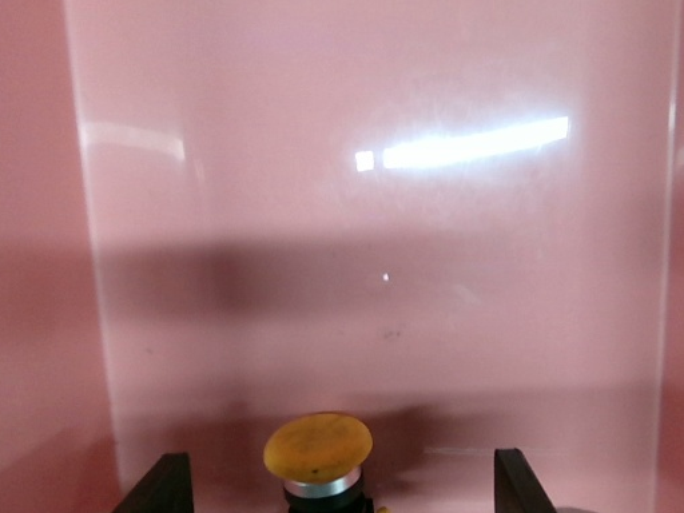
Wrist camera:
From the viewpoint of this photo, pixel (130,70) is 197 millimeters away.
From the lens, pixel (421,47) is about 186 millimeters away.
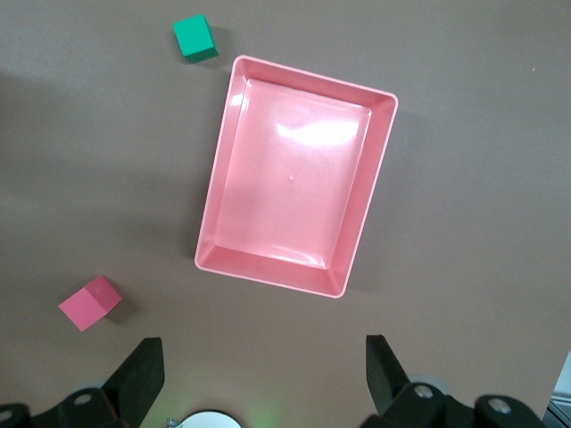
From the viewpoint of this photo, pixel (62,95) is 575 millimeters away.
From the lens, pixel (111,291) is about 634 millimeters away.
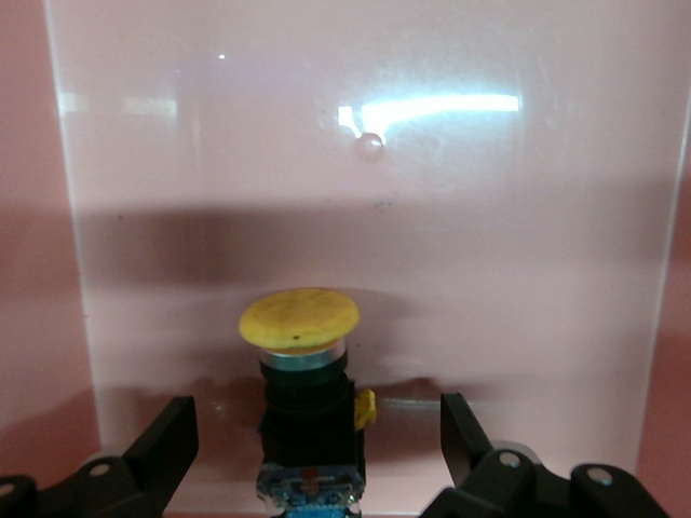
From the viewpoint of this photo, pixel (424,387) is 162 millimeters away.
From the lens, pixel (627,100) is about 141 millimeters away.
